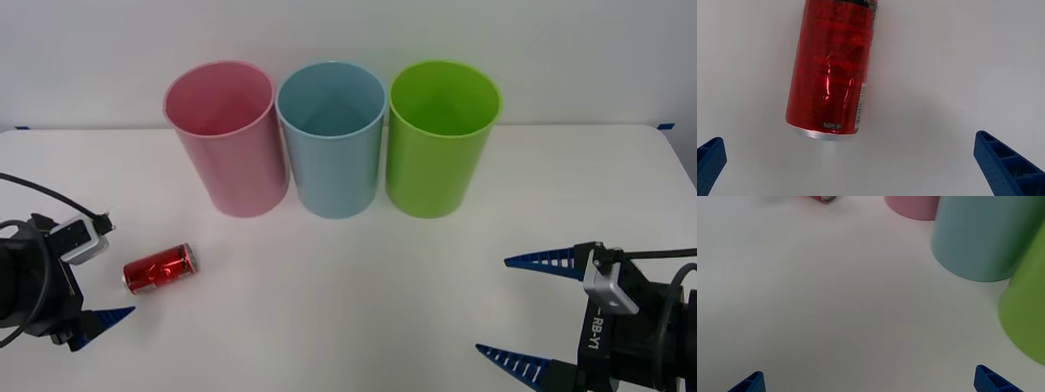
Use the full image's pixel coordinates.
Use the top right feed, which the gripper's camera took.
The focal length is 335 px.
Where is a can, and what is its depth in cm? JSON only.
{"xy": [833, 60], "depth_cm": 21.9}
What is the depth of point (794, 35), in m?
0.277
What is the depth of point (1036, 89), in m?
0.218
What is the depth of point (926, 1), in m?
0.247
